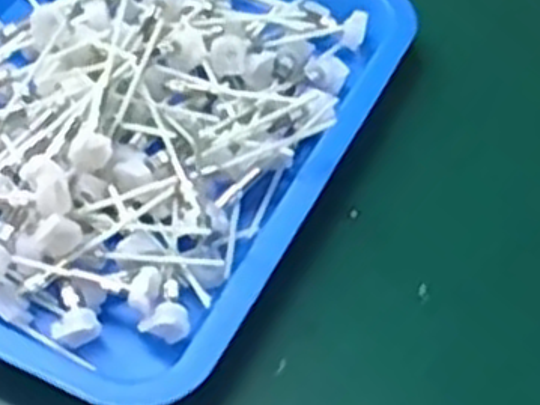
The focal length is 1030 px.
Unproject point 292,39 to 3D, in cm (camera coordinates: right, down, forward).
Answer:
(1.1, -8.2, 52.5)

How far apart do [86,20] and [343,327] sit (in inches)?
7.48

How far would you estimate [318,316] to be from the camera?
1.450 ft

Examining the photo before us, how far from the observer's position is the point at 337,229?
0.471m

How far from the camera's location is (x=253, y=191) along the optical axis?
47.2cm

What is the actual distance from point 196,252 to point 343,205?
3.13 inches

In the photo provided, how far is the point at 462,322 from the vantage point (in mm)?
448

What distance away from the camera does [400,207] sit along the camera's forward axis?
488mm

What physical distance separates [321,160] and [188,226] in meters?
0.067

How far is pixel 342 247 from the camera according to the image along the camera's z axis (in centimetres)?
46.5

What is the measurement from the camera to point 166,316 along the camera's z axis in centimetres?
41.0

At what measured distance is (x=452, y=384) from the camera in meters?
0.427

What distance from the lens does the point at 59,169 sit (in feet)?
1.399

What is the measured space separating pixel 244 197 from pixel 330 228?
0.041 m

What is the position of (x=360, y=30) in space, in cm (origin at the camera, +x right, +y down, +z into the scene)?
(4.6, -8.8, 54.0)

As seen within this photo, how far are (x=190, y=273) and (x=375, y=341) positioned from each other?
3.30 inches

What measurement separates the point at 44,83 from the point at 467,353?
8.88 inches

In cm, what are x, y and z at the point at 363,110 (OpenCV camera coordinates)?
(4.3, -4.2, 48.4)
